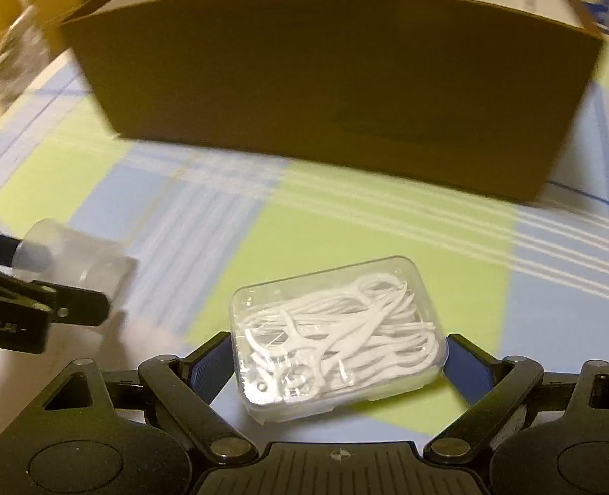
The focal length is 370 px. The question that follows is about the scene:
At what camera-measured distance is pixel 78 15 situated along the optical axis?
0.209 m

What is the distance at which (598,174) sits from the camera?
0.206m

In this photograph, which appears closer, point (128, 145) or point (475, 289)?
point (475, 289)

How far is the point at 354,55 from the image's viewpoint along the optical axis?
0.537ft

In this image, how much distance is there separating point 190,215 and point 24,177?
220 millimetres

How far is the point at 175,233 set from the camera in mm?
223

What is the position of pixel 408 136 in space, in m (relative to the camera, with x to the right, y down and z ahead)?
(0.056, -0.061, 0.195)

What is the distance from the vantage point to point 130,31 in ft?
0.615

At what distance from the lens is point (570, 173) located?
209 mm

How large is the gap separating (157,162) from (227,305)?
13.8 cm

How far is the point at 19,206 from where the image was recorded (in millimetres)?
267

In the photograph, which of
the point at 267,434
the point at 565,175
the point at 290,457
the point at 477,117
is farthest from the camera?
the point at 565,175

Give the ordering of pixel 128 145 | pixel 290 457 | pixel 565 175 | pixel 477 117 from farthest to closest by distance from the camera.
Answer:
pixel 128 145, pixel 565 175, pixel 477 117, pixel 290 457

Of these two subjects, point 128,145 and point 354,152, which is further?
point 128,145

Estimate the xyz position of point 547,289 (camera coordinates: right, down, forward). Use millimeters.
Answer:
(130, 23, 171)

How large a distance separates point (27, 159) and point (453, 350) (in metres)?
0.412

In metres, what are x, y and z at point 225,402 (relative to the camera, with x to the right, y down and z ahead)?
(-0.035, 0.067, 0.151)

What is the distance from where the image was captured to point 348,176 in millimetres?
231

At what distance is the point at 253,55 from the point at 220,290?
0.127 metres

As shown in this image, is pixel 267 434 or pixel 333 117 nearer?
pixel 267 434

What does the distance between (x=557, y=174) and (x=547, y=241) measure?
59mm

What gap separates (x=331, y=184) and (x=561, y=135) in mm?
138

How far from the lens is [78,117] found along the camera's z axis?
1.079ft
